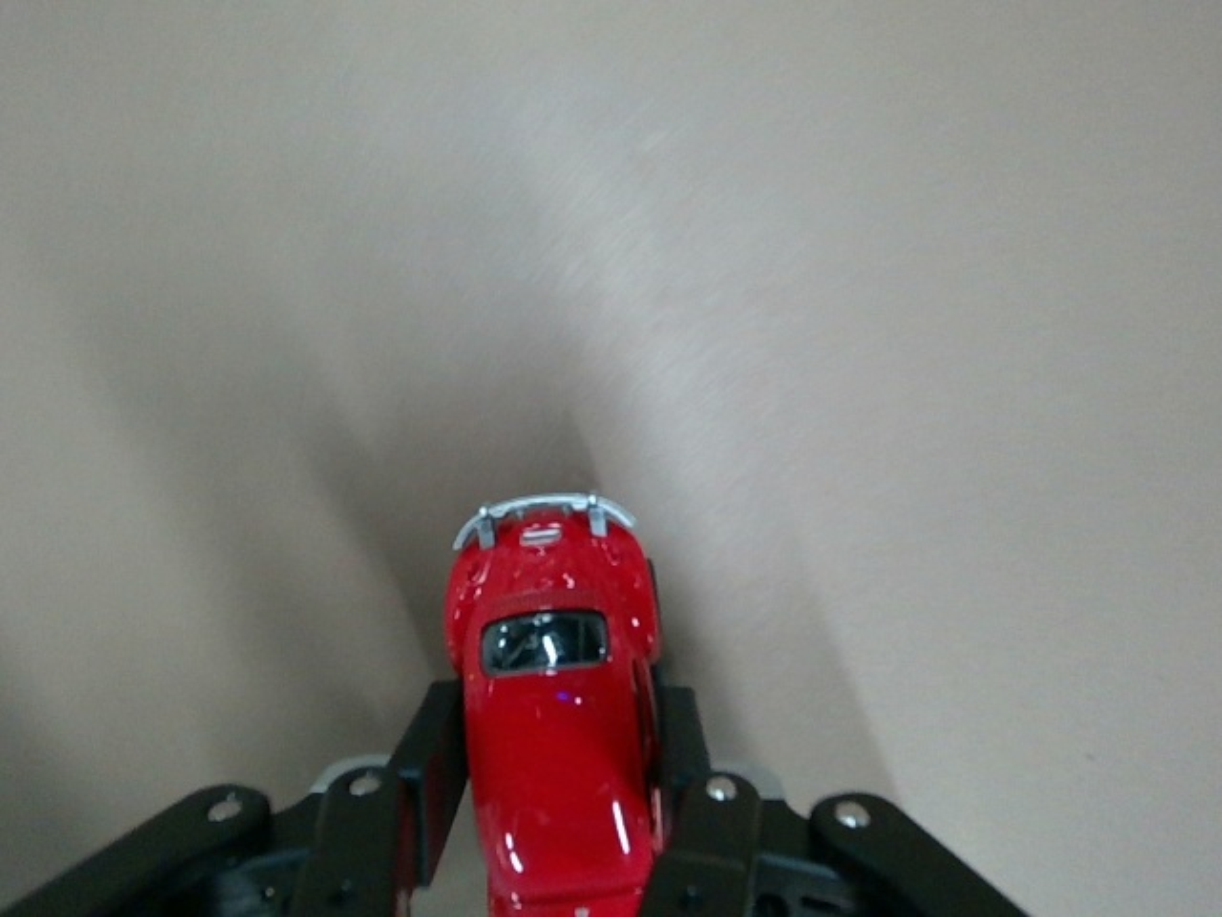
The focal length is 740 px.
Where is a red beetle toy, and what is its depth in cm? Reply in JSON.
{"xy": [554, 640], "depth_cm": 14.2}
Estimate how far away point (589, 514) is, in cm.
16.6
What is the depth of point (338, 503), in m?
0.188
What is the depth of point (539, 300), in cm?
18.8
